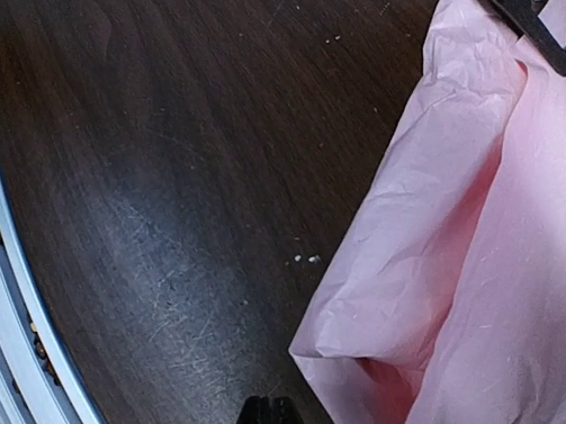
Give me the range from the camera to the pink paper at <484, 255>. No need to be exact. Approx. 147 mm
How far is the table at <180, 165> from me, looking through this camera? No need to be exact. Approx. 172 mm
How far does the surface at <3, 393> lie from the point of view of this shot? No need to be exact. Approx. 151 mm
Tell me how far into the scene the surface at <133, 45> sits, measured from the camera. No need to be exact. Approx. 186 mm
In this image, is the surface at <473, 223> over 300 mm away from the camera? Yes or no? No
